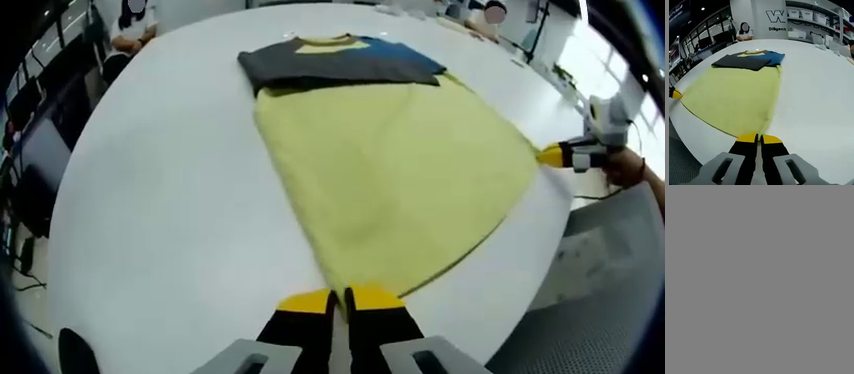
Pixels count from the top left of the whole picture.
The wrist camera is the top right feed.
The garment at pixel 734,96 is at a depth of eighteen centimetres.
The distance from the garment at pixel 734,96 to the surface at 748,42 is eighty-five centimetres.
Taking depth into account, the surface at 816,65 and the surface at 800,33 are two hundred five centimetres apart.
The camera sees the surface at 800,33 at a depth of one hundred fifty-one centimetres.
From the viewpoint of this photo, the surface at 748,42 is eighty centimetres away.
